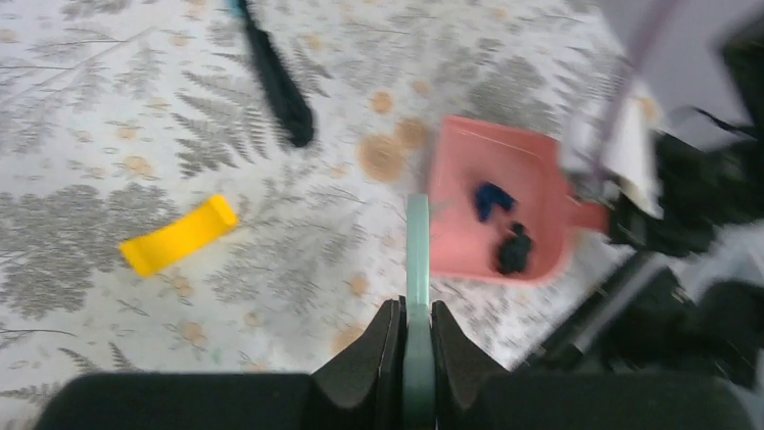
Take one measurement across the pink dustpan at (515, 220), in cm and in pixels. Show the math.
Physical size ≈ 14.2 cm
Edge pixels: (509, 283), (526, 130)
Size in the image = √((526 − 509)² + (283 − 130)²) = 154 px
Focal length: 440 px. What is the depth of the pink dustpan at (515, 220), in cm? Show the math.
Distance = focal length × physical size / size in the image = 440 × 14.2 / 154 = 40.6 cm
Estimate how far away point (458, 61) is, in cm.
45.7
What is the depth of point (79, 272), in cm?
30.3
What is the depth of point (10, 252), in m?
0.29
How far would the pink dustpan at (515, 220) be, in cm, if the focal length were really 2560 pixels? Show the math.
Distance = focal length × physical size / size in the image = 2560 × 14.2 / 154 = 236.1 cm
